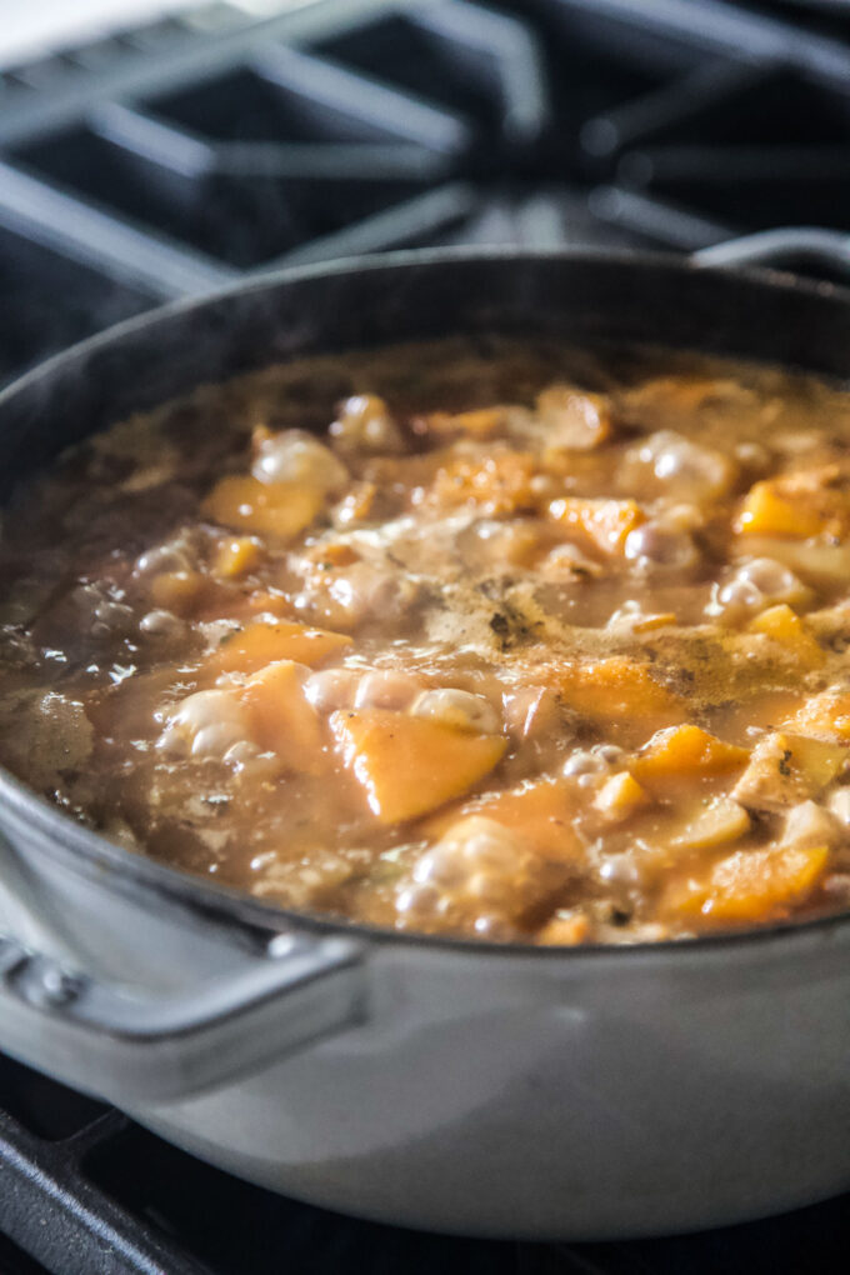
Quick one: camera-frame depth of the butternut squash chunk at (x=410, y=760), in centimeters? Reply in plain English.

The z-distance from the camera to the butternut squash chunk at (x=410, y=760) is 44.6 centimeters.

